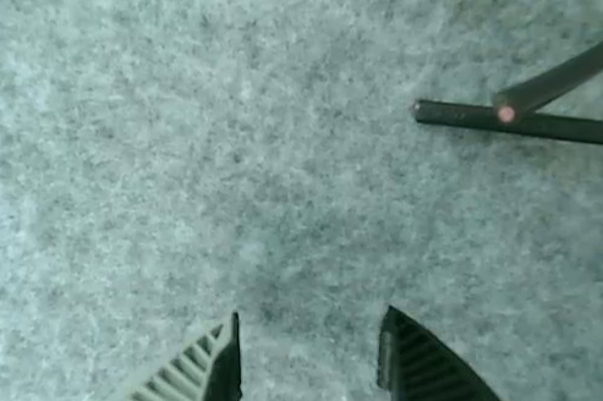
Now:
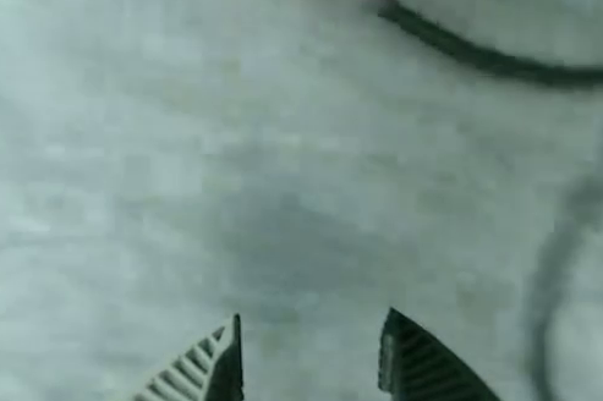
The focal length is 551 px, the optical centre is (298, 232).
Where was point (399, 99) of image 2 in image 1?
out of view
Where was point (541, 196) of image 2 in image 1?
out of view
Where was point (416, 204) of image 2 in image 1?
out of view
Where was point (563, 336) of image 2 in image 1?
out of view
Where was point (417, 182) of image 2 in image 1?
out of view
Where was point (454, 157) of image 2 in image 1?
out of view
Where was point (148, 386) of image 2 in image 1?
on the gripper
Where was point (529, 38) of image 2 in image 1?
out of view
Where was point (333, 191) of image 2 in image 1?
out of view
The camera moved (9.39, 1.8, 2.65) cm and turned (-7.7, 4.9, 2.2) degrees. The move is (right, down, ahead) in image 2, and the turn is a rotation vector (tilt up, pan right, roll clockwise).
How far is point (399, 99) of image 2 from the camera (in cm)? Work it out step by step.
Same point in image 1: out of view, so can't triangulate
Depth ≈ 12.3 cm
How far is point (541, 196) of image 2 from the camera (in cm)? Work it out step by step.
Same point in image 1: out of view, so can't triangulate
Depth ≈ 13.4 cm
